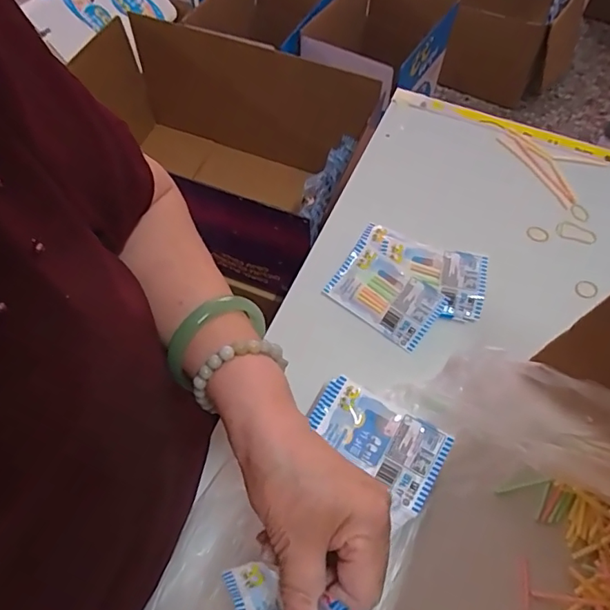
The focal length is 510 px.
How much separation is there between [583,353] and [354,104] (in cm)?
53.5

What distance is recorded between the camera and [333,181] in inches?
30.39

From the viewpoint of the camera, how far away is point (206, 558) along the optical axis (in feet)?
1.225

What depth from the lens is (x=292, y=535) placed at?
27.4 centimetres

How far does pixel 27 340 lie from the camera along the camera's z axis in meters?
0.229

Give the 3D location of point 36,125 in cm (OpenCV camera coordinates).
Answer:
(-13.1, -8.8, 24.9)

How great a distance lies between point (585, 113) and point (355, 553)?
1837 millimetres

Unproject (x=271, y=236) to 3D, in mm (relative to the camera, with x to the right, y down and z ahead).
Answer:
(-42, -87, 646)

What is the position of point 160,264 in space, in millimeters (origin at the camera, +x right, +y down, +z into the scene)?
(-101, -28, 357)

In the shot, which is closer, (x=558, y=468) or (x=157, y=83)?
(x=558, y=468)

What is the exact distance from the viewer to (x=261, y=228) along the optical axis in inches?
25.16

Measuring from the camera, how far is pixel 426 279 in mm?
494

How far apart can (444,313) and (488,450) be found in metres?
0.134

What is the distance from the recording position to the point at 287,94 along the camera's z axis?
0.804m

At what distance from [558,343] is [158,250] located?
11.59 inches

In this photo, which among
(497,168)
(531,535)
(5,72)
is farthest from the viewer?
(497,168)

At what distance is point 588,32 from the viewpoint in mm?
1942

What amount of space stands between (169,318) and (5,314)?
0.436ft

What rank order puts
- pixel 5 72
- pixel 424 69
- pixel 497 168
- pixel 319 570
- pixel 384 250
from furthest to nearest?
pixel 424 69, pixel 497 168, pixel 384 250, pixel 319 570, pixel 5 72

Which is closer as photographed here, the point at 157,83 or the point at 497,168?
the point at 497,168

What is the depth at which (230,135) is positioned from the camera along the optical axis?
0.908 m

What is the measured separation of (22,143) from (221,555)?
301mm

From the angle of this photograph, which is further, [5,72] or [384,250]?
[384,250]
